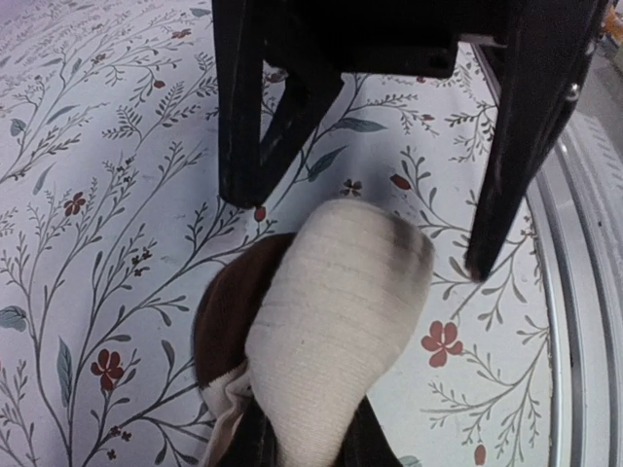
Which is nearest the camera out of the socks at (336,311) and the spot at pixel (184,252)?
The socks at (336,311) sits closer.
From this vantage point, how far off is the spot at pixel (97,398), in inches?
Looks like 3.8 inches.
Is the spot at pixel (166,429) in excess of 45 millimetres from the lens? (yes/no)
yes
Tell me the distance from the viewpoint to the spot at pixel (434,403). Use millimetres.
The depth is 106 millimetres.
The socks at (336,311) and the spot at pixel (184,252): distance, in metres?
Just about 0.082 metres.
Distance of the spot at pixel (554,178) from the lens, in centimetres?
Roughly 17.0 centimetres.
